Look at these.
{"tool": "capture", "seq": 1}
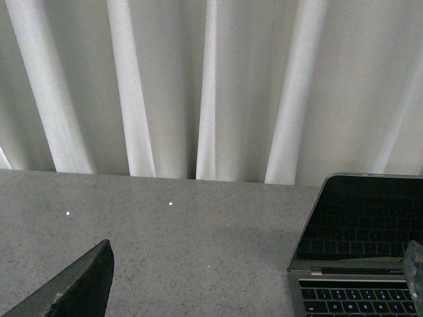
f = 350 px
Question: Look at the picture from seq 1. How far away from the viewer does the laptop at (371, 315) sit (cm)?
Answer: ~38.8 cm

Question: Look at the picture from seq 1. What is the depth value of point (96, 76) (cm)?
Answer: ~60.1 cm

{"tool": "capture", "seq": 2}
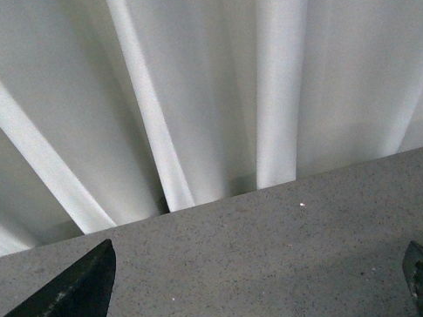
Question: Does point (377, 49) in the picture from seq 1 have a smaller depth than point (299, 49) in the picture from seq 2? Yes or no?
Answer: no

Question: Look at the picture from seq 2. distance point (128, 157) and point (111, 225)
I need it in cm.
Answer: ~11.1 cm

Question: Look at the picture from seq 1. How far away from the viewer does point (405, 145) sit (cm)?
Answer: ~58.4 cm

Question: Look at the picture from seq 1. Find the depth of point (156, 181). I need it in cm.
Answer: ~64.6 cm

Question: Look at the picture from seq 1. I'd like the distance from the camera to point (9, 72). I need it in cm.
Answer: ~61.4 cm

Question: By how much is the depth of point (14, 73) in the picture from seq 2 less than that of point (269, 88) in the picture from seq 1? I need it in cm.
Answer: 31.8 cm

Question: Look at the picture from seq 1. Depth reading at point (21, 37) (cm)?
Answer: ~53.9 cm

